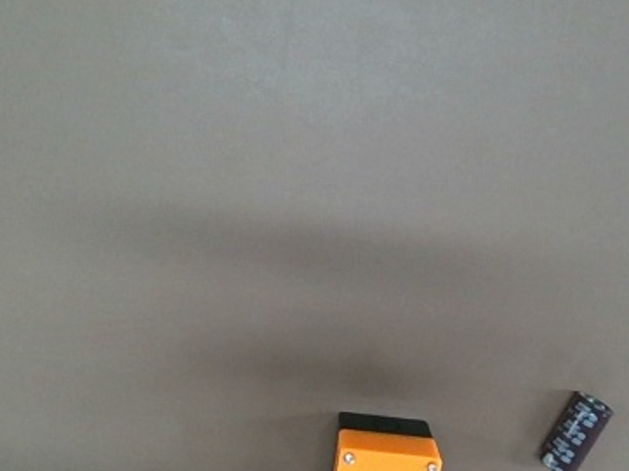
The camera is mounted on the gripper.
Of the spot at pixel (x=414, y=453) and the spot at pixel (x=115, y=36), the spot at pixel (x=414, y=453) is higher.
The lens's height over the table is 47.5 cm.
